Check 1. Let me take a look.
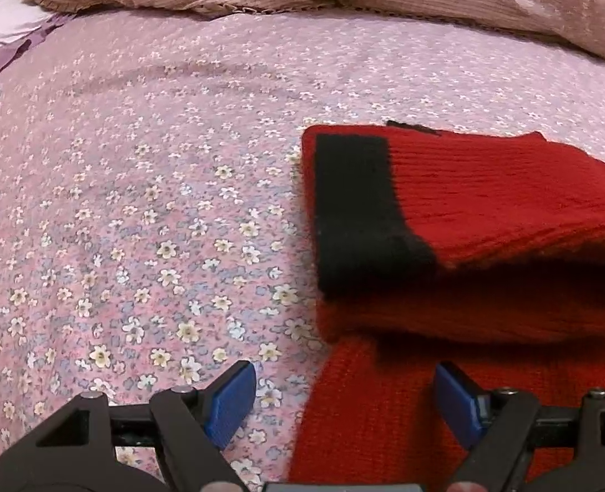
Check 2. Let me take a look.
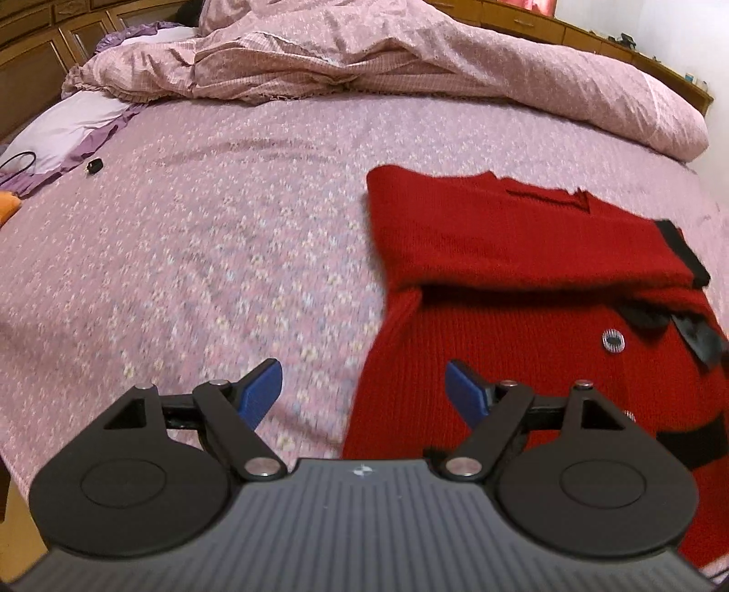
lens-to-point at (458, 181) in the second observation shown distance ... 0.362 metres.
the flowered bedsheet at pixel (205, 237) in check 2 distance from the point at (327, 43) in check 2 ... 0.497 metres.
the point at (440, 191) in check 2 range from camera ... 0.296 metres.
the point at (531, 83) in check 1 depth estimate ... 0.396 metres.
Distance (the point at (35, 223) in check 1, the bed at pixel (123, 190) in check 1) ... 0.065 metres.
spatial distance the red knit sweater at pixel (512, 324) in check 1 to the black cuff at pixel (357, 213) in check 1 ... 0.079 metres.
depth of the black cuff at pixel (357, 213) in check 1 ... 0.171 metres.
